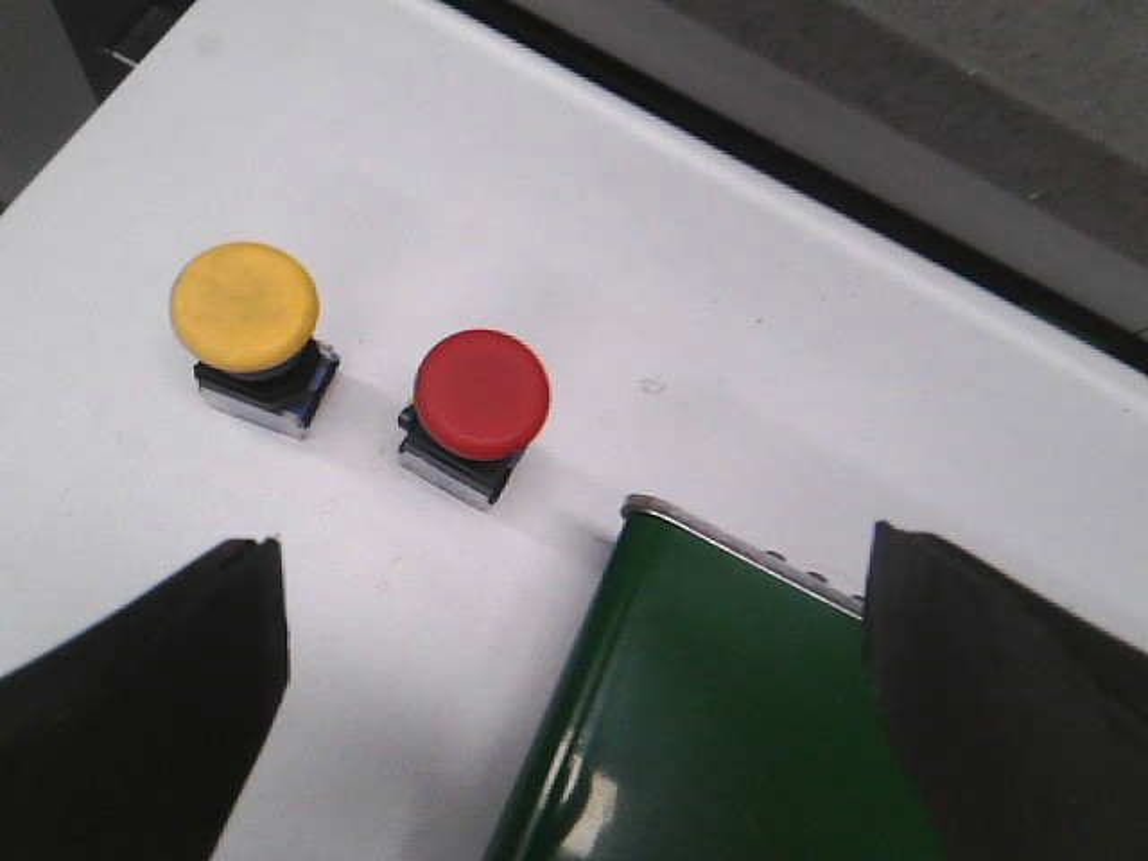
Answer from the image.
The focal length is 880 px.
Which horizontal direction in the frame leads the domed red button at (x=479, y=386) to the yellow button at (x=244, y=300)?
left
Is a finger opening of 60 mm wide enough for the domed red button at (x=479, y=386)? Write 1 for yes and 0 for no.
1
